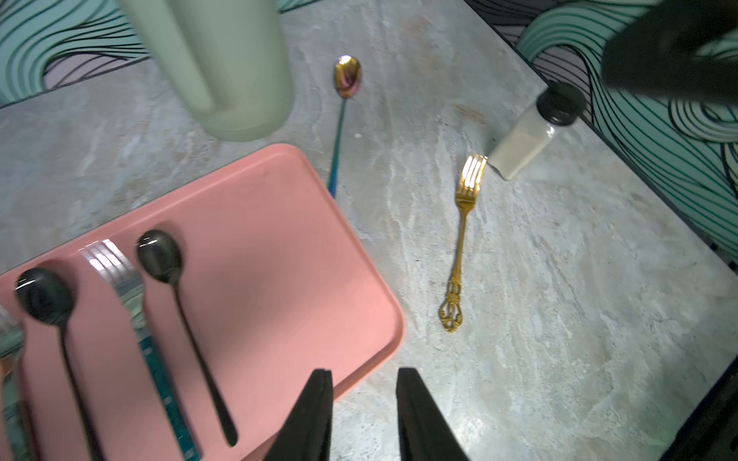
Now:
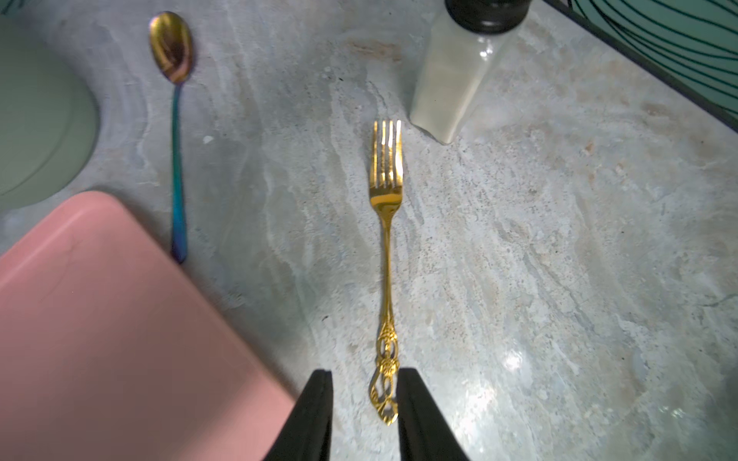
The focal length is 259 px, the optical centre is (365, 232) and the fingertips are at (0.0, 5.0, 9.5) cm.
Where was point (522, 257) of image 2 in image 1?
[545, 260]
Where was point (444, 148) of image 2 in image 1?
[505, 183]
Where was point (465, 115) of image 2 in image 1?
[524, 167]
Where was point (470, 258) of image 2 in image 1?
[512, 251]
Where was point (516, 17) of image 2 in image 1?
[570, 120]
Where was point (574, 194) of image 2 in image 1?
[582, 232]
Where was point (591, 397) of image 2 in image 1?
[577, 354]
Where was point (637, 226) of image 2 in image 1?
[619, 262]
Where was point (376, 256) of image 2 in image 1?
[454, 234]
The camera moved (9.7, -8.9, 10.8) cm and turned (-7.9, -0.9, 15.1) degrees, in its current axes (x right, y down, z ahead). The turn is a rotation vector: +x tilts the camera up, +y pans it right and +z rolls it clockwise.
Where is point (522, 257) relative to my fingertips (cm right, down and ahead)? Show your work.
Same point in image 1: (545, 260)
Lens distortion: small
Without the rotation = (545, 260) rotated by (7.9, 0.9, -15.1) degrees = (549, 175)
Shift in y = 175 - 257 = -82 px
Pixels from centre = 175 - 232 = -57 px
Depth = (focal length * move down - pixels from centre * move ahead) / shift = (259 * (-8.9) - (-57) * 10.8) / (-82) = (-2305.1 - (-615.6)) / (-82) = -1689.5 / (-82) = 20.6 cm
Right of the camera = (x - centre x) * depth / focal length = (522 - 365) * 20.6 / 259 = 12.5 cm
Down from the camera = (y - centre y) * depth / focal length = (257 - 232) * 20.6 / 259 = 2.0 cm
From the fingertips = (right, down, depth) - fingertips = (12.5, 2.0, 20.6) - (0.0, 5.0, 9.5) = (12.5, -3.0, 11.1) cm
Is that point where the fingertips would close? no
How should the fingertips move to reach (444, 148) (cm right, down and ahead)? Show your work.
Same point in image 1: (505, 183)
Lens distortion: small
Without the rotation = (505, 183) rotated by (7.9, 0.9, -15.1) degrees = (494, 107)
Shift in x = 494 - 444 = 50 px
Pixels from centre = 494 - 365 = 129 px
Depth = (focal length * move right - pixels from centre * move ahead) / shift = (259 * 9.7 - 129 * 10.8) / 50 = (2512.3 - 1393.2) / 50 = 1119.1 / 50 = 22.4 cm
Right of the camera: about 6.9 cm
Down from the camera: about -6.8 cm
From the fingertips = (right, down, depth) - fingertips = (6.9, -6.8, 22.4) - (0.0, 5.0, 9.5) = (6.9, -11.8, 12.9) cm
Is that point where the fingertips would close? no
